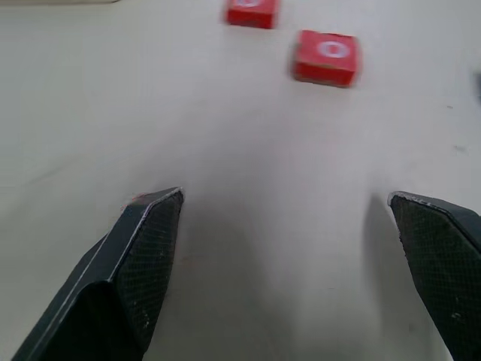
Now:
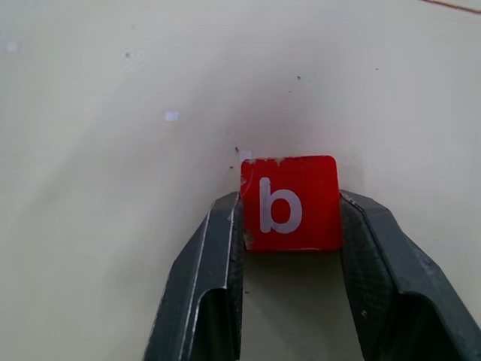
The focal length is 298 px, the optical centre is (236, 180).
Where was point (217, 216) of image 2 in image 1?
on the gripper
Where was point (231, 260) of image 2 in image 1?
on the gripper
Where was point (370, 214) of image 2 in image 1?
on the gripper
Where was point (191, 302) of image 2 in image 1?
on the gripper
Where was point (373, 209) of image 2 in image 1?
on the gripper
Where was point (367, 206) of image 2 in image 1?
on the gripper
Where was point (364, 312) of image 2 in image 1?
on the gripper
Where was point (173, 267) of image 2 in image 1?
on the gripper
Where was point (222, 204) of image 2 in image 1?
on the gripper
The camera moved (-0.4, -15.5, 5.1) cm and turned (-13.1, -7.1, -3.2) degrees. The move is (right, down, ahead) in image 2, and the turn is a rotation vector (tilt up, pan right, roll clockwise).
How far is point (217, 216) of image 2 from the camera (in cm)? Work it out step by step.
Match in image 1: it moves with the camera, so can't triangulate
Estimated depth ≈ 7.8 cm
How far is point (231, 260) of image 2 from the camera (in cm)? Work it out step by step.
Match in image 1: it moves with the camera, so can't triangulate
Estimated depth ≈ 6.6 cm
